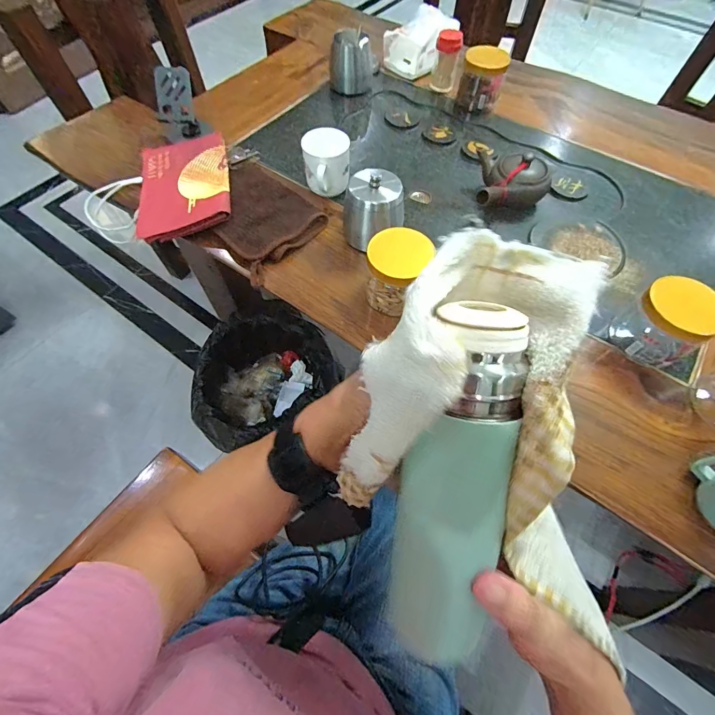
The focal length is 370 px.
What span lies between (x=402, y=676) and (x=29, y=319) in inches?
60.34

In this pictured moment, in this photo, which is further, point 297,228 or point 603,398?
point 297,228

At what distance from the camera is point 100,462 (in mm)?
1103

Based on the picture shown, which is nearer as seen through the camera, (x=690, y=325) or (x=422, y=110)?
(x=690, y=325)

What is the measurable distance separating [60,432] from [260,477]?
114.0 centimetres

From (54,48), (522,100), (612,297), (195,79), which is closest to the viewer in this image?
(612,297)

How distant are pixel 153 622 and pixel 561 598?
10.18 inches

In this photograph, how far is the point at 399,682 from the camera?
16.34 inches

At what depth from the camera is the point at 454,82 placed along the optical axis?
748 millimetres

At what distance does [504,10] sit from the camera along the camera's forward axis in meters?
1.28

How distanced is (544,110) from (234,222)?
0.65 meters

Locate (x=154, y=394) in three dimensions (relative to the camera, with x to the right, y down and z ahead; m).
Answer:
(-0.662, 0.119, 1.198)

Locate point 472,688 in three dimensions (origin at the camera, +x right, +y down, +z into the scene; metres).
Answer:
(0.270, 0.775, 0.859)

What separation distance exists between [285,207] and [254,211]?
0.153 ft

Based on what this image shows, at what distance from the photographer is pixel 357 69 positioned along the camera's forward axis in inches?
28.50

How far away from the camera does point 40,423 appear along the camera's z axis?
3.561 feet

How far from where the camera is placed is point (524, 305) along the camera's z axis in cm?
20.2

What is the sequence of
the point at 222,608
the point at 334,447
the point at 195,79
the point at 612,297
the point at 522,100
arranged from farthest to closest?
the point at 195,79, the point at 522,100, the point at 612,297, the point at 222,608, the point at 334,447

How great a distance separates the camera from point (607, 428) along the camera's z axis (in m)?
0.42

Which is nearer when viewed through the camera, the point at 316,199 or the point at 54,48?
the point at 316,199

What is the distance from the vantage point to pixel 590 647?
237 mm

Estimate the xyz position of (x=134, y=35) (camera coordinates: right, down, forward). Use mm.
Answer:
(-578, -835, 951)

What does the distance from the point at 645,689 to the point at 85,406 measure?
1680mm
